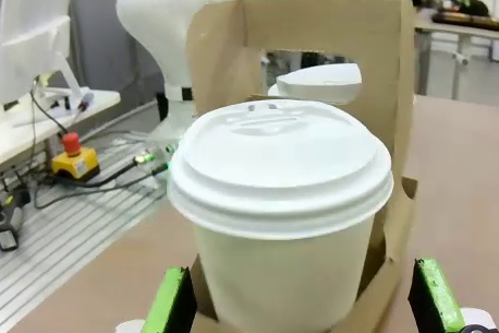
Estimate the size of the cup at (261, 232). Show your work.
True size ≈ 10.5 cm
Opposite edges: (231, 324), (306, 102)
Apparent size = √((306 − 231)² + (324 − 102)²) = 234 px
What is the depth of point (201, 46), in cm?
17.0
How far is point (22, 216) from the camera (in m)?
0.651
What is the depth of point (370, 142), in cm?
14.6
